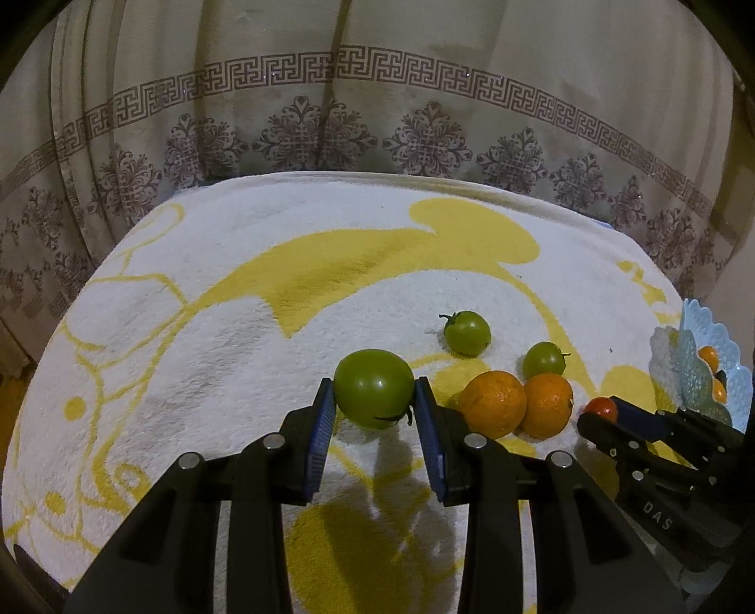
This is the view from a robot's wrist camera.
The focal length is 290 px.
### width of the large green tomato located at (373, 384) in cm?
3.1 centimetres

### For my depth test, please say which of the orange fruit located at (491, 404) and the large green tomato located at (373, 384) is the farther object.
the orange fruit

